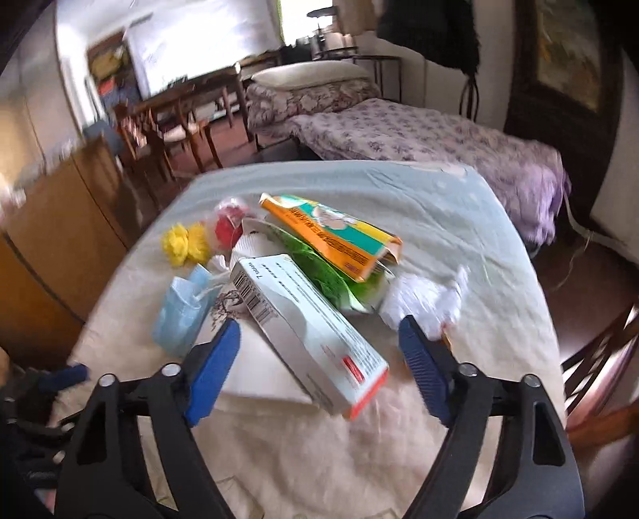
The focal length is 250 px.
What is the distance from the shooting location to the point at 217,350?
0.084 meters

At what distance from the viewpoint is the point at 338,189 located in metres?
0.275

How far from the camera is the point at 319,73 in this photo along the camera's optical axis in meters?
1.172

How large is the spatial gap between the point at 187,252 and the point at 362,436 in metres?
0.211

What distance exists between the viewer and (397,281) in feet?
0.506

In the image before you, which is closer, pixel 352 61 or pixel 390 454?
pixel 390 454

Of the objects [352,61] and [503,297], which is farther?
[352,61]

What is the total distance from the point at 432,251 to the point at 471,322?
0.241 ft

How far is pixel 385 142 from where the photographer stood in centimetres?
75.1

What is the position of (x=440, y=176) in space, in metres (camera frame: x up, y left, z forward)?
(0.102, -0.155, 0.279)

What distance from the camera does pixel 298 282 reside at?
14.6 centimetres

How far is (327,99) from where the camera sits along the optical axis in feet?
3.959

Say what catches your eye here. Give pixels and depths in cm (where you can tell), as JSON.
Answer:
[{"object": "white medicine box", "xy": [308, 335], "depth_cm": 12.1}, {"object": "green wrapper", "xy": [320, 276], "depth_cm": 16.3}, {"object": "wooden chair", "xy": [599, 359]}, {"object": "orange carton", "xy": [332, 236], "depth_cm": 17.8}]

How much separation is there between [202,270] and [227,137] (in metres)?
2.497

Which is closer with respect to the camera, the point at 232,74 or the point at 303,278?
the point at 303,278

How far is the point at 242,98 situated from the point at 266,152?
587mm

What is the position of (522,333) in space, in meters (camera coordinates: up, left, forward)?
(-0.059, -0.154, 0.133)

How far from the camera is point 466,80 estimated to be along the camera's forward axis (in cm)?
91.3
